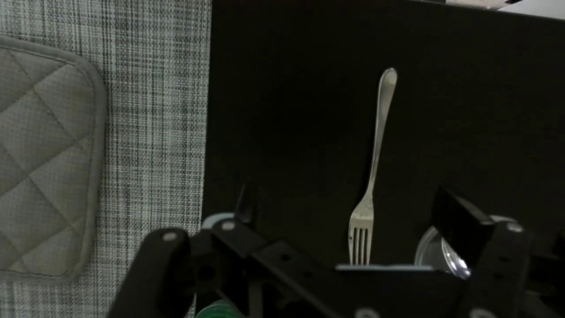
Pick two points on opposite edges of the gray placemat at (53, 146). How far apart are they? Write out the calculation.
Physical size ≈ 20.4 cm
Edge pixels: (53, 48), (53, 282)
Size in pixels = 282 - 48 = 234 px
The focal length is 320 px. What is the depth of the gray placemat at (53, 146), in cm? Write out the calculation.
Depth = focal length · physical size / size in pixels = 320 · 20.4 / 234 = 27.9 cm
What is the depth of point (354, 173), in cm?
29.4
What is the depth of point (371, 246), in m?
0.308
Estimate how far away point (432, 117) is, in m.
0.285
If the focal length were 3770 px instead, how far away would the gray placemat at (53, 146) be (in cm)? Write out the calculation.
Depth = focal length · physical size / size in pixels = 3770 · 20.4 / 234 = 328.7 cm
